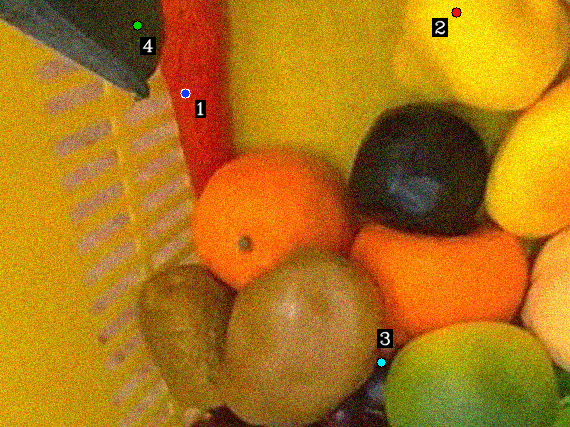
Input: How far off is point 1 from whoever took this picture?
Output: Roughly 47.0 centimetres
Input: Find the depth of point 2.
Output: Roughly 37.2 centimetres
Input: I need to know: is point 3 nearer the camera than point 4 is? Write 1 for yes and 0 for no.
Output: 0
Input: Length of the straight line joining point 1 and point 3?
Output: Roughly 15.9 centimetres
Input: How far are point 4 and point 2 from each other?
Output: Roughly 25.4 centimetres
